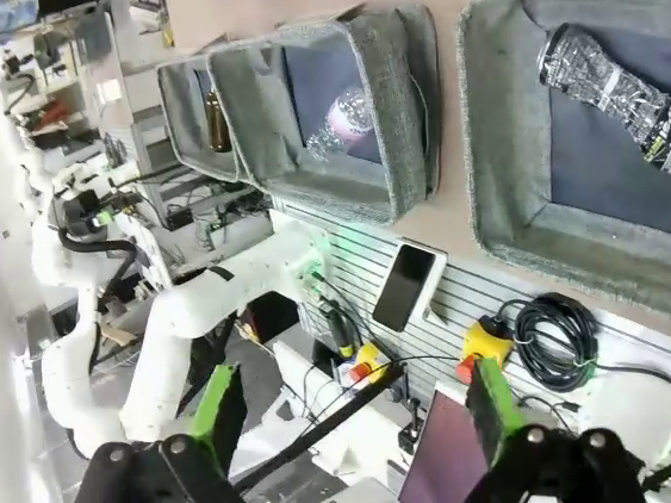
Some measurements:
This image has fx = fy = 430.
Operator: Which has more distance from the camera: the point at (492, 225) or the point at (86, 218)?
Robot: point at (86, 218)
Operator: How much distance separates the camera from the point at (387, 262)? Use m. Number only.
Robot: 0.848
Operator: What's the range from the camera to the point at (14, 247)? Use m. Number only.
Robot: 3.541
